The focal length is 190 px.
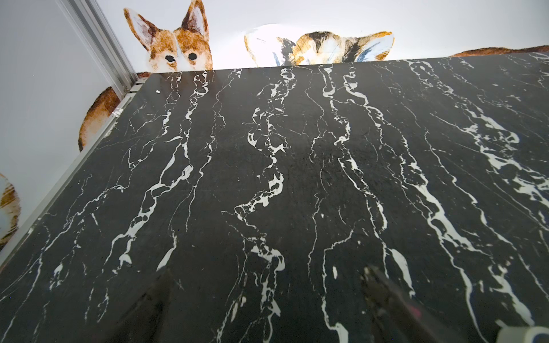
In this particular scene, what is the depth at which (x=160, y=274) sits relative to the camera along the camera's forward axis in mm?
157

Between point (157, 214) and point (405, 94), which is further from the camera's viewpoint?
point (405, 94)

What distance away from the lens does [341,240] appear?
166mm

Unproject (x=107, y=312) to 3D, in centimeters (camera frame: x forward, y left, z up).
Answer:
(14.3, 12.0, -10.1)

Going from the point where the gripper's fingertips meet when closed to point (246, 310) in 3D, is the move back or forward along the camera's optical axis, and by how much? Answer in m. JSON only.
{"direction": "forward", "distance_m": 0.045}

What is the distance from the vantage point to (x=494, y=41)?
1.223 feet

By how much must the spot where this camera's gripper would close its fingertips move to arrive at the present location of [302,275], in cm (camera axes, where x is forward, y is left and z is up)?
(5.6, -2.6, -2.9)

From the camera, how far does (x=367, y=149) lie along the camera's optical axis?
0.228m

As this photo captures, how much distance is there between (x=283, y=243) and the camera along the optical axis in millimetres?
168

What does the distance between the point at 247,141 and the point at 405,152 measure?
0.189 metres

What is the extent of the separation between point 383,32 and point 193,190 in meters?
0.433

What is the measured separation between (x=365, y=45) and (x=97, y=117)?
52.1 centimetres

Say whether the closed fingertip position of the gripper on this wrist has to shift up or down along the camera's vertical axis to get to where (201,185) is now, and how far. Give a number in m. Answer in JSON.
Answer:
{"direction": "up", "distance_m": 0.032}

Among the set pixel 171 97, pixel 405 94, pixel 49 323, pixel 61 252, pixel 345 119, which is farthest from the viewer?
pixel 171 97

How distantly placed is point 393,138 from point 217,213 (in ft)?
0.732

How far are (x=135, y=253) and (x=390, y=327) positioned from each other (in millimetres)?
190

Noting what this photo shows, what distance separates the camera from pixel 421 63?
34.8 cm

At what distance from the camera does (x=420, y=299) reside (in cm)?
13.8

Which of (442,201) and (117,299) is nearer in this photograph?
(117,299)

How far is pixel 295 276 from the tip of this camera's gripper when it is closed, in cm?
6.7

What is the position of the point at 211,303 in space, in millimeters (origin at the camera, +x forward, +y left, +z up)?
(143, 42, -95)

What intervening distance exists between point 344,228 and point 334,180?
50 millimetres

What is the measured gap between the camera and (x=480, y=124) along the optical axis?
244mm

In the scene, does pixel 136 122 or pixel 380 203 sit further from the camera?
pixel 136 122

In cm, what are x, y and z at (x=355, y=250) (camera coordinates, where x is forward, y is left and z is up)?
(16.0, -7.3, -6.5)

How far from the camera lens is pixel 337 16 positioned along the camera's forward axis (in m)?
0.352

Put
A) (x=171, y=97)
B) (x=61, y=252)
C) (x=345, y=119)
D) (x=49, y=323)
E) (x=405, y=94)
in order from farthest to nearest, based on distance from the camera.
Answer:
(x=171, y=97), (x=405, y=94), (x=345, y=119), (x=61, y=252), (x=49, y=323)
